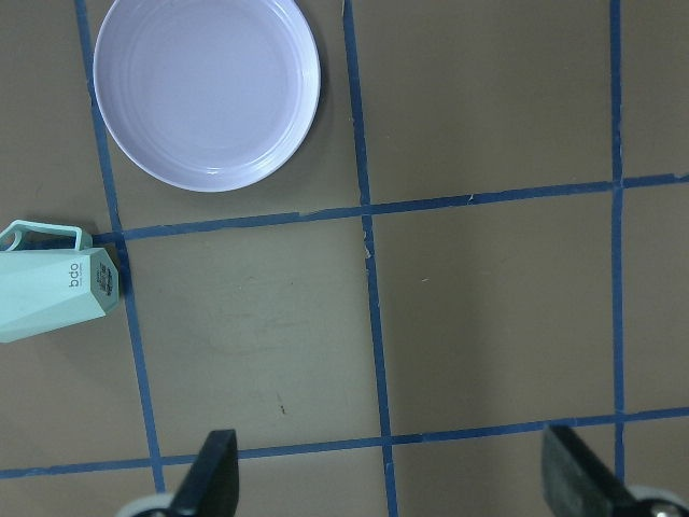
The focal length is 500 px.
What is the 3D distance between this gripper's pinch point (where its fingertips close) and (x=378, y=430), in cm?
37.8

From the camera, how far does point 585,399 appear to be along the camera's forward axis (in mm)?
511

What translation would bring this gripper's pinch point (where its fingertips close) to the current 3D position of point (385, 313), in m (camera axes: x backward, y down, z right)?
(-0.338, -0.004, 0.026)

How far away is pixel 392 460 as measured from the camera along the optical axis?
524 mm

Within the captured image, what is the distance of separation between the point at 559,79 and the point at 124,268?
454mm

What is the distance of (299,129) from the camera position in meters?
0.450

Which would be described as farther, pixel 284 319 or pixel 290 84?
pixel 284 319

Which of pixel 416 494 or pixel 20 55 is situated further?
pixel 416 494

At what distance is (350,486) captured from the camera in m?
0.529

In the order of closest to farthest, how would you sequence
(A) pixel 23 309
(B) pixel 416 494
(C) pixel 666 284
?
(A) pixel 23 309, (C) pixel 666 284, (B) pixel 416 494

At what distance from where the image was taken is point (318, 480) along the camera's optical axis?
1.733ft

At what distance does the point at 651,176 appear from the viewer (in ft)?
1.562

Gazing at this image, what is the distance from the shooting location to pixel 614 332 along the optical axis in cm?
50.0

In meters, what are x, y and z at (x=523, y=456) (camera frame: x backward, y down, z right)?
(-0.522, 0.205, 0.184)

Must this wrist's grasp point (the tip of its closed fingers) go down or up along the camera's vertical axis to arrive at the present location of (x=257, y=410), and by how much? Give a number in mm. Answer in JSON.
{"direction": "down", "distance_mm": 98}

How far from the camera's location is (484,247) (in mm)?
488

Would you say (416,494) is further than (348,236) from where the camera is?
Yes

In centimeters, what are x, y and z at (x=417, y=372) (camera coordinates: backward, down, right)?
(-50.8, 11.4, 7.1)

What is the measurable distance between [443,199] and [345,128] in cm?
11.5

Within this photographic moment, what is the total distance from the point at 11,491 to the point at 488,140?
24.21 inches

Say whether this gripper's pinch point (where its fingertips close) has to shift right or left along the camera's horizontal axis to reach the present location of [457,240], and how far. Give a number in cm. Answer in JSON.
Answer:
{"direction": "right", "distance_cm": 9.4}

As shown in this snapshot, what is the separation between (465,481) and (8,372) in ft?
1.603

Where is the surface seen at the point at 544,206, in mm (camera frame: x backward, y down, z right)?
(-481, -52, 190)

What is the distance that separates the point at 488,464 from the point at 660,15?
46.5cm

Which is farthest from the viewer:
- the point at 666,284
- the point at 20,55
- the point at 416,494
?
the point at 416,494

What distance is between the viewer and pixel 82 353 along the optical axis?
19.99 inches

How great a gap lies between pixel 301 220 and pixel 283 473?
0.268m
